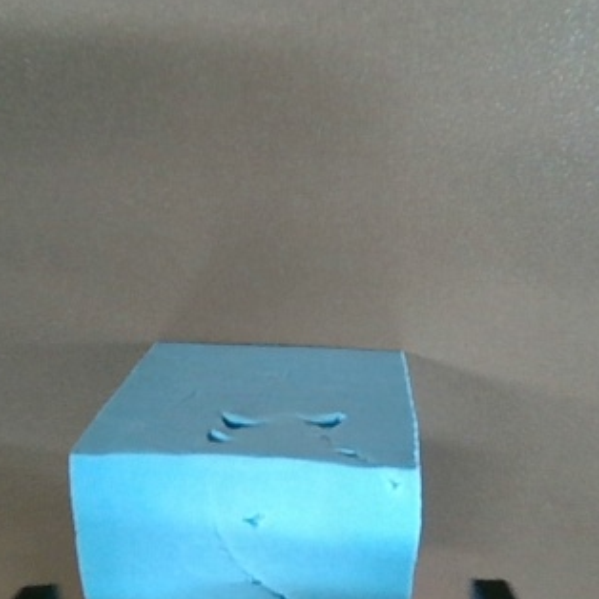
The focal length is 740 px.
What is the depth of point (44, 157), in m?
0.168
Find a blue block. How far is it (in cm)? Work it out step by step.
Pixel: (245, 538)
Edges: (75, 538), (417, 552)
Size in pixels = √((417 − 75)² + (552 − 538)²) = 342 px
Actual size ≈ 5.9 cm
Distance = focal length × actual size / size in pixels = 740 × 5.9 / 342 = 12.8 cm
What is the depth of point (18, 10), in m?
0.159
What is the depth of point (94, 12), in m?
0.158
